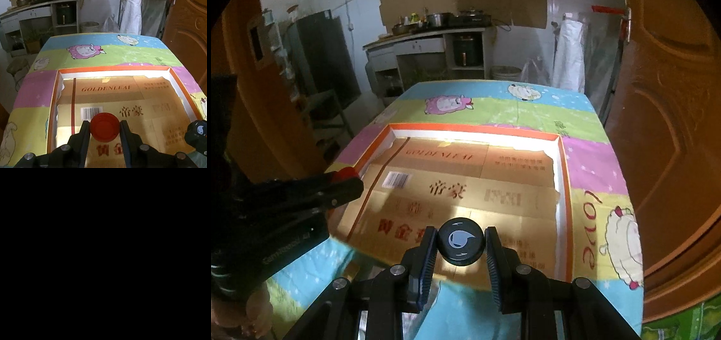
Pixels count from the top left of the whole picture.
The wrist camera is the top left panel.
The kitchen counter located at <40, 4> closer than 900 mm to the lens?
Nope
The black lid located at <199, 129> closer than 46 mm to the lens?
Nope
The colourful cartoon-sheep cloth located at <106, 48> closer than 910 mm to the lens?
Yep
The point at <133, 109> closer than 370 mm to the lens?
Yep
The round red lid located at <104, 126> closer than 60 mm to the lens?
Nope
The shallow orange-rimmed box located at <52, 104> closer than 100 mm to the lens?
Nope
